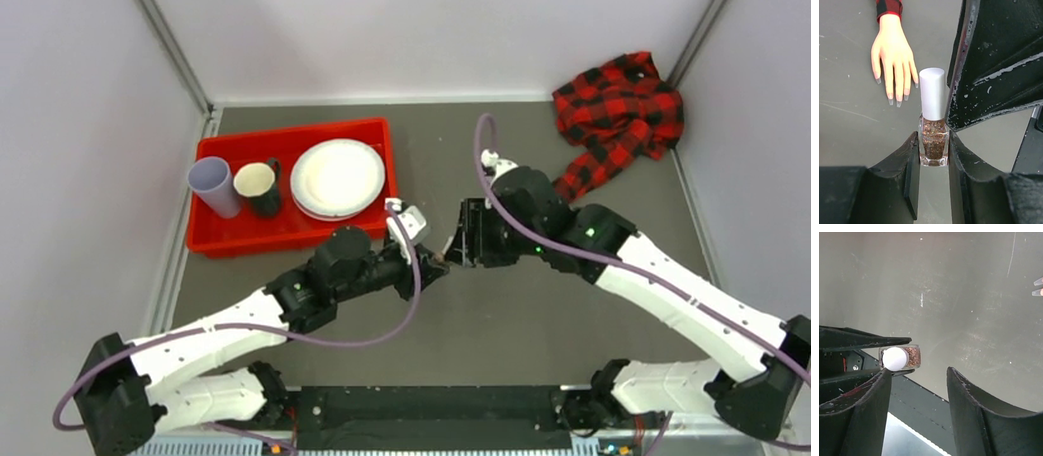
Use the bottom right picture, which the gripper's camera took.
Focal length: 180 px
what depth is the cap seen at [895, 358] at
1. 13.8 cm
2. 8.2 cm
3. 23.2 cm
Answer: 1
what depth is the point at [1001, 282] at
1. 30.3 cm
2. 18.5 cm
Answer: 1
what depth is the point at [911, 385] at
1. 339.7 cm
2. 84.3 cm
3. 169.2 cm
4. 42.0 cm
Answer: 4
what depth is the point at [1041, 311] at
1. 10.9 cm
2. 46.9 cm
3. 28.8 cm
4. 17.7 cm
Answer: 3
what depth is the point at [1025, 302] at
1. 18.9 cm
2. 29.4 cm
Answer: 2
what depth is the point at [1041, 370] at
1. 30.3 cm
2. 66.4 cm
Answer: 1
